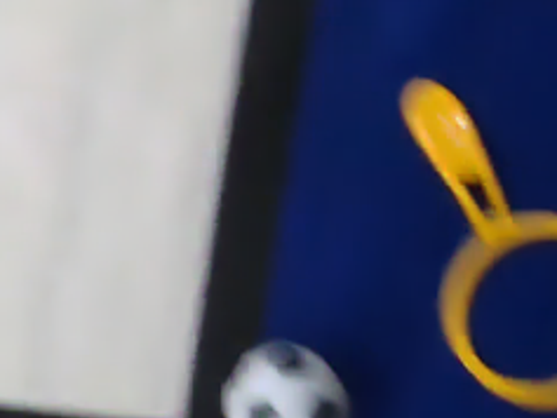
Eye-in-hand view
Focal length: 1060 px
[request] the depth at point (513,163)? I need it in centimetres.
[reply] about 33.0 centimetres
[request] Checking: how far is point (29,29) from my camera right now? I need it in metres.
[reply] about 0.337 metres
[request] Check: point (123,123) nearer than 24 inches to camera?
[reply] yes
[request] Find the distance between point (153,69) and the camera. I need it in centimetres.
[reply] about 33.6 centimetres
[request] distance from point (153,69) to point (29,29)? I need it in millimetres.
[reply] about 40 millimetres
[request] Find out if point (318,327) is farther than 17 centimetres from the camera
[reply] yes
